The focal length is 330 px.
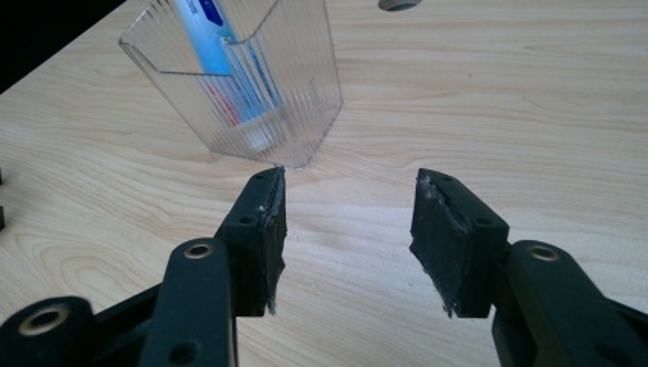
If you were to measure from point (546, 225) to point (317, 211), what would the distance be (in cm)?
13.1

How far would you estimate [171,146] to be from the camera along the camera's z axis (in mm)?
306

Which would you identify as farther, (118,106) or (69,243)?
(118,106)

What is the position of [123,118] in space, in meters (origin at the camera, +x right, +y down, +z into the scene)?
(-0.219, -0.071, 0.361)

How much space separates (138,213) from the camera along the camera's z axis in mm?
263

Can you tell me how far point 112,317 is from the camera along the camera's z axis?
61 millimetres

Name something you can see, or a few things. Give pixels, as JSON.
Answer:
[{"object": "clear ribbed plastic holder", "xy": [252, 107]}]

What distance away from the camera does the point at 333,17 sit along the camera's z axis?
377 mm

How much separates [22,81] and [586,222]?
70.6cm

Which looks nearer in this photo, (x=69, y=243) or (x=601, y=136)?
(x=601, y=136)

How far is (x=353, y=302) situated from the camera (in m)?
0.179

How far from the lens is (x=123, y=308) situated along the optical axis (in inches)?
2.46

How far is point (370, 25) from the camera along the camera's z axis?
13.68 inches

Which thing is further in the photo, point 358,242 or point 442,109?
point 442,109

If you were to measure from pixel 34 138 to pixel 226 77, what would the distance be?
34.5cm

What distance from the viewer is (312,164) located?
0.247 meters

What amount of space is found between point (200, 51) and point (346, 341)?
0.657ft

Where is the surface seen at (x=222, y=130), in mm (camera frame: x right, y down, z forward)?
(-74, -39, 244)
